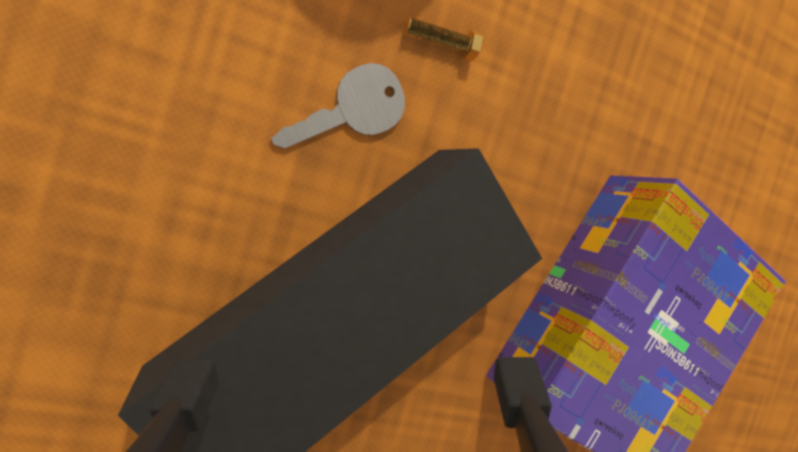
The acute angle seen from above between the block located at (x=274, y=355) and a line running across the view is 34 deg.
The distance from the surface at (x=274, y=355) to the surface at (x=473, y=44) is 13 cm.
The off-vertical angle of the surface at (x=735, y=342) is 90 deg.
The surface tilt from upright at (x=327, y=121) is 90 deg.
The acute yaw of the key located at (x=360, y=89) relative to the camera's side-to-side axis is 23 deg.
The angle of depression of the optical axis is 71 deg.
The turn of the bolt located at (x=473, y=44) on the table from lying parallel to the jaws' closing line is 12 deg.
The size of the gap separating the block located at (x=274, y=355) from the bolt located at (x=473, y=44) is 3 cm.
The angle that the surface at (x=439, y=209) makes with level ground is 0 deg.
